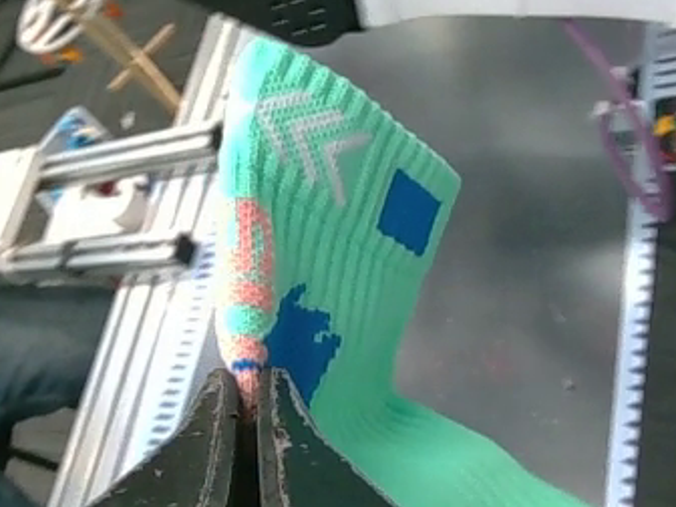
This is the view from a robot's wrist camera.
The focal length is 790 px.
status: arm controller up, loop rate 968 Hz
What's the distance between pixel x=532, y=65 and the sock at x=353, y=250 in millimetres? No need to be exact.
approximately 503 mm

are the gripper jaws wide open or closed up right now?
The jaws are closed up, pinching together at the bottom of the view.

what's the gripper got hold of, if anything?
a green knitted sock

Depth comparison between the sock at x=353, y=250 and pixel x=214, y=9: which is farther?
pixel x=214, y=9

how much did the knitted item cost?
can't tell from the photo

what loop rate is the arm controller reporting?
It's reporting a loop rate of 968 Hz.

